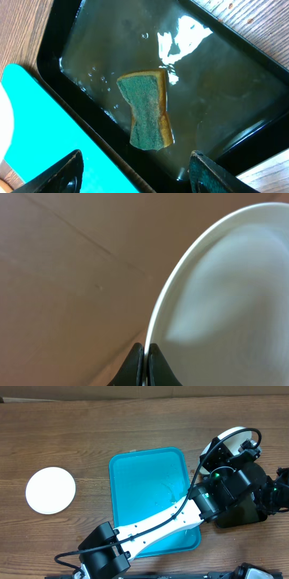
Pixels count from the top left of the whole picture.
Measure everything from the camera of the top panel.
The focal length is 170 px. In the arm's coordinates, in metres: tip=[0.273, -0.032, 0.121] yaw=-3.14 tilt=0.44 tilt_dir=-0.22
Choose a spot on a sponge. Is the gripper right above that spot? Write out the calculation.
Sponge: pixel (147, 109)
Going straight down, the gripper lands at: (181, 93)
Error right in the picture ≈ -0.033 m
Error up in the picture ≈ -0.018 m
Picture right, in the arm's axes = (cos(yaw), sin(yaw)) = (cos(-3.14), sin(-3.14)) = (-1.000, -0.002)
Picture up, in the arm's axes = (-sin(yaw), cos(yaw)) = (0.002, -1.000)
Move = error right * picture right + error up * picture up = -0.033 * (-1.000, -0.002) + (-0.018) * (0.002, -1.000) = (0.033, 0.018) m
New position = tip + move = (0.273, -0.032) + (0.033, 0.018) = (0.306, -0.014) m
Distance to move = sqrt(0.033^2 + 0.018^2) = 0.038 m
Lined up (within 0.02 m)? 0.038 >= 0.02, so no
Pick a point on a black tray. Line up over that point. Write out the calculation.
Black tray: pixel (233, 91)
Going straight down, the gripper lands at: (181, 93)
Error right in the picture ≈ 0.052 m
Error up in the picture ≈ 0.011 m
Picture right, in the arm's axes = (cos(yaw), sin(yaw)) = (cos(-3.14), sin(-3.14)) = (-1.000, -0.002)
Picture up, in the arm's axes = (-sin(yaw), cos(yaw)) = (0.002, -1.000)
Move = error right * picture right + error up * picture up = 0.052 * (-1.000, -0.002) + 0.011 * (0.002, -1.000) = (-0.052, -0.011) m
New position = tip + move = (0.273, -0.032) + (-0.052, -0.011) = (0.221, -0.043) m
Distance to move = sqrt((-0.052)^2 + (-0.011)^2) = 0.053 m
Lined up before the move (within 0.02 m)? 0.053 >= 0.02, so no
